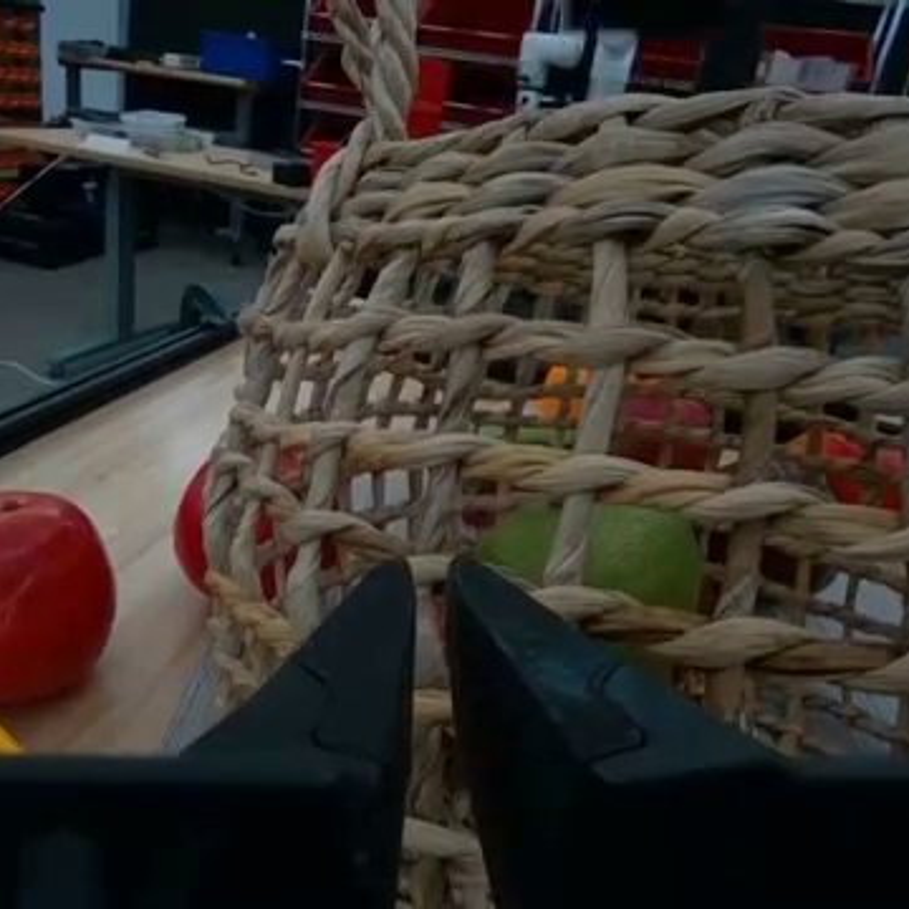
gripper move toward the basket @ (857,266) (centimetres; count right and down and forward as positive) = 6, -4, 3
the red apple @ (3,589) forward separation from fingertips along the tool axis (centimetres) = 15
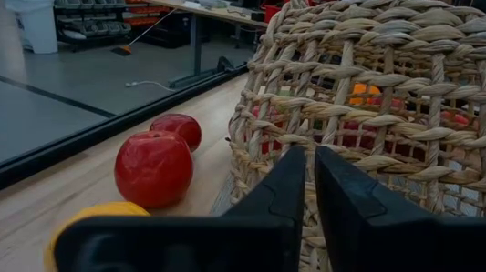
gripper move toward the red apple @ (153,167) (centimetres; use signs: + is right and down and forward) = -14, 9, 15
